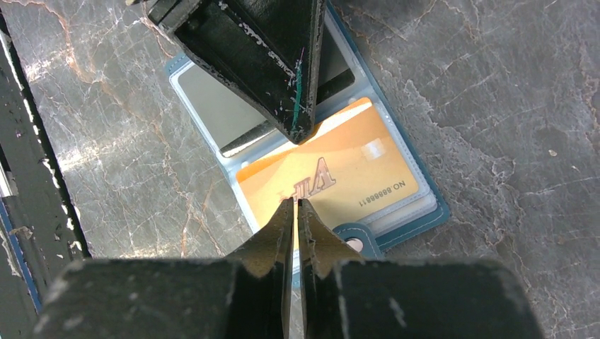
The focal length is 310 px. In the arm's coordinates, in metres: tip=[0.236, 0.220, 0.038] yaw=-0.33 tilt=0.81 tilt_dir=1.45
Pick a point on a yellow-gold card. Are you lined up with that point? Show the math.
Yellow-gold card: pixel (344, 169)
Spot straight below the gripper: (307, 193)
Error right in the picture ≈ 0.023 m
Error up in the picture ≈ 0.016 m
Picture right, in the arm's axes = (cos(yaw), sin(yaw)) = (cos(-0.33), sin(-0.33)) = (0.946, -0.324)
Picture up, in the arm's axes = (-sin(yaw), cos(yaw)) = (0.324, 0.946)
Move = error right · picture right + error up · picture up = 0.023 · (0.946, -0.324) + 0.016 · (0.324, 0.946) = (0.027, 0.008) m
Goal = tip + move = (0.236, 0.220) + (0.027, 0.008) = (0.263, 0.228) m
Distance to move = √(0.027² + 0.008²) = 0.028 m
Lined up (within 0.02 m)? 0.028 ≥ 0.02, so no
